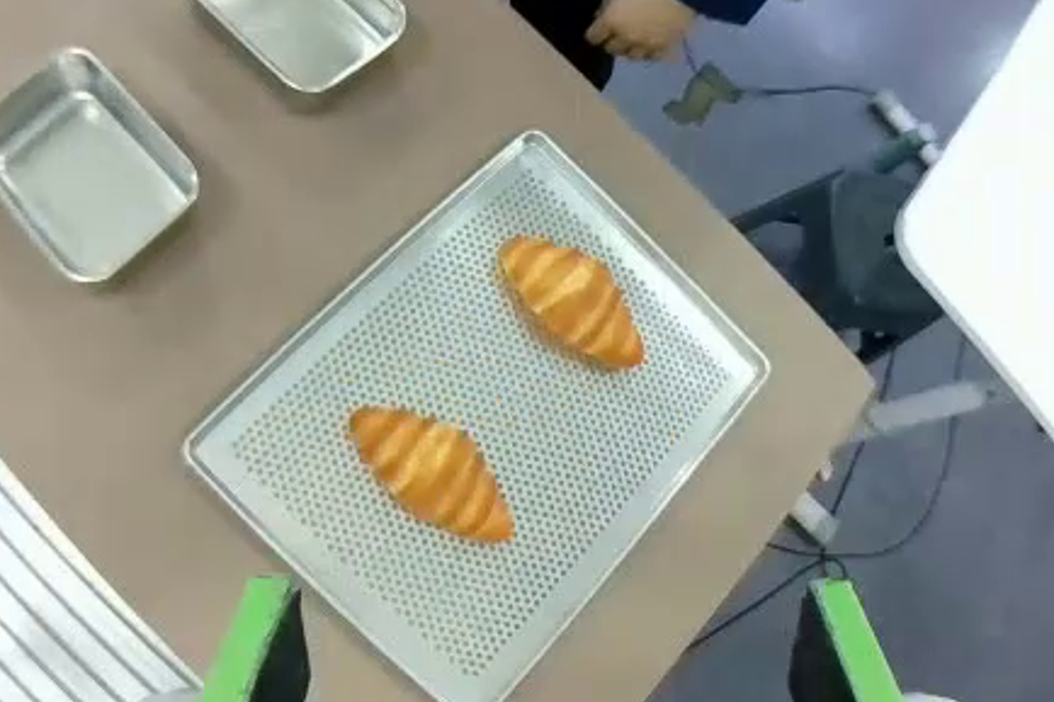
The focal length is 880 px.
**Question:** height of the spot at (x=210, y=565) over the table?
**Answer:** 0cm.

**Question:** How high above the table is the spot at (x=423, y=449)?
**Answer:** 5cm.

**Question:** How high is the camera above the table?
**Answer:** 67cm.

